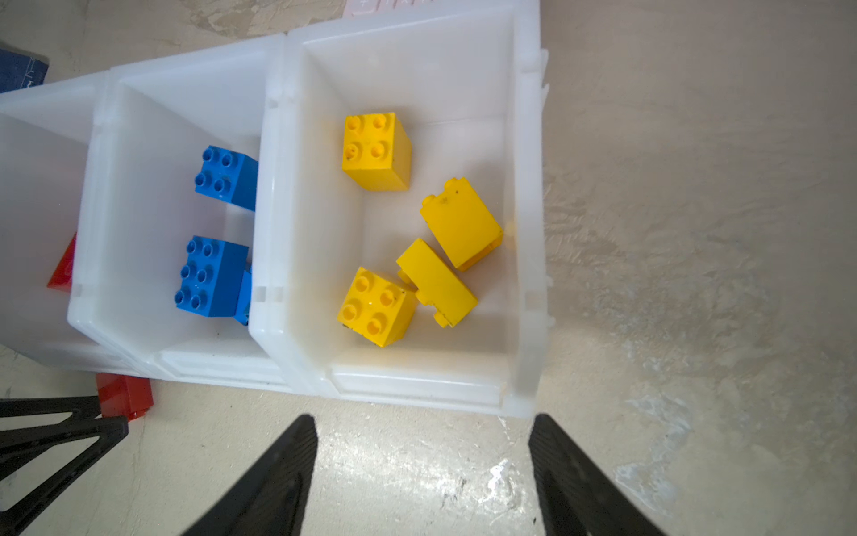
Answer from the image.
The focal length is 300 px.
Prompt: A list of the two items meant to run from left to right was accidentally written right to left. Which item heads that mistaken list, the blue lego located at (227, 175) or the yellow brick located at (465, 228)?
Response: the yellow brick

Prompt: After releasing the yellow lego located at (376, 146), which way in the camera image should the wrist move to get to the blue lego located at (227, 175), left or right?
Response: left

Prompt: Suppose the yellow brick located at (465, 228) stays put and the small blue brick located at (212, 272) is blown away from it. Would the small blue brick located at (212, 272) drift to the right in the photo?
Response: no

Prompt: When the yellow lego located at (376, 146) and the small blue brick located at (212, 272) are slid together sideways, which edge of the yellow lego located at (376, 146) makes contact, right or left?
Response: left

